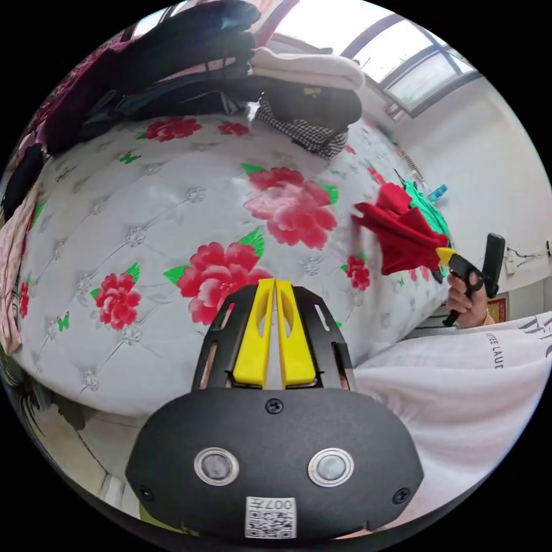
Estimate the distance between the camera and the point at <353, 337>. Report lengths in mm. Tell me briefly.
The point at <353, 337> is at a depth of 307 millimeters.
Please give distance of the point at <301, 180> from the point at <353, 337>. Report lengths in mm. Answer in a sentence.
The point at <353, 337> lies at a distance from the point at <301, 180> of about 385 millimeters.
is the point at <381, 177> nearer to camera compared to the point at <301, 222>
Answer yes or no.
no
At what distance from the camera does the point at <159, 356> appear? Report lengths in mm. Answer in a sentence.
The point at <159, 356> appears at a camera distance of 187 millimeters.
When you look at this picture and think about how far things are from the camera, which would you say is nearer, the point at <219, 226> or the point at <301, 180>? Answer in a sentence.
Looking at the point at <219, 226> and the point at <301, 180>, the camera sits closer to the point at <219, 226>.
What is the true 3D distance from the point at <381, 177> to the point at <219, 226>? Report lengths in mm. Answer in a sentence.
In the real scene, the point at <381, 177> and the point at <219, 226> are separated by 757 millimeters, point to point.
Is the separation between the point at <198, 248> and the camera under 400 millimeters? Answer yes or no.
yes
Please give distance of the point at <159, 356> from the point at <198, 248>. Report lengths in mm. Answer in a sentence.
The actual distance between the point at <159, 356> and the point at <198, 248> is close to 181 millimeters.
